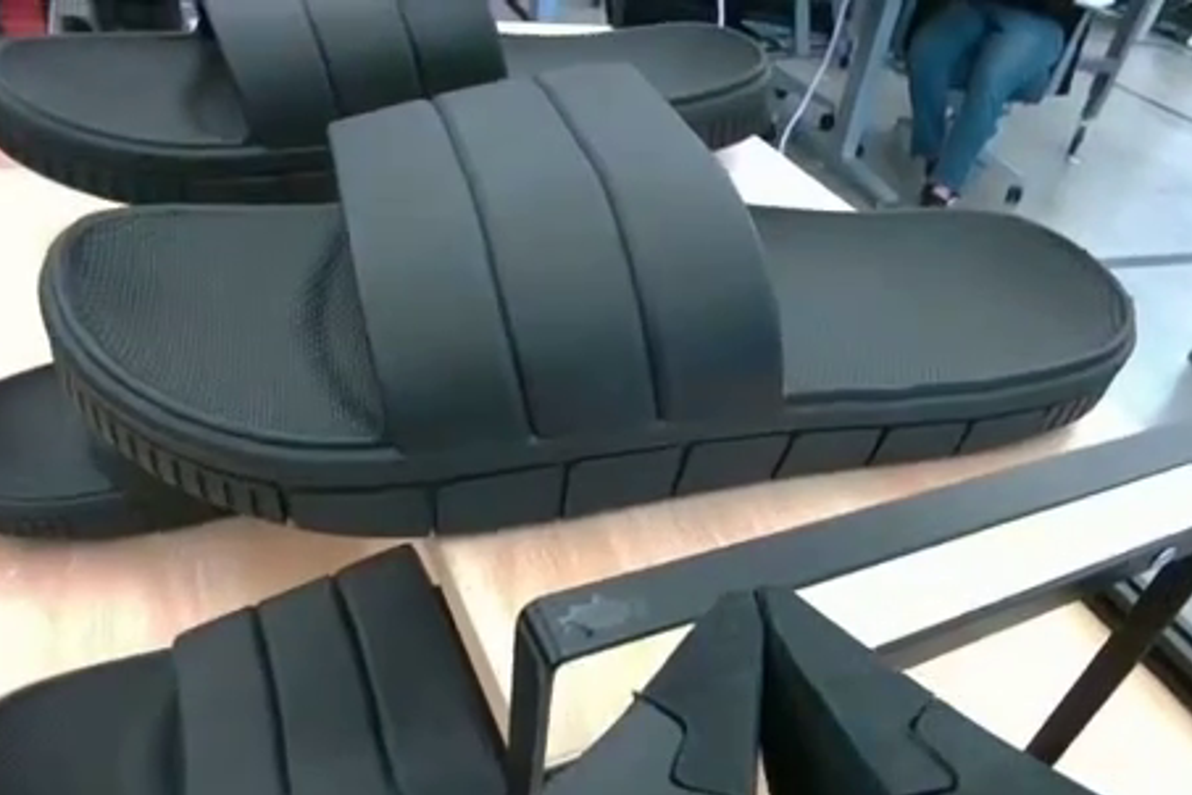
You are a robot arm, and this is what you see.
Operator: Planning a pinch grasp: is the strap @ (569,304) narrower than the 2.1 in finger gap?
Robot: No.
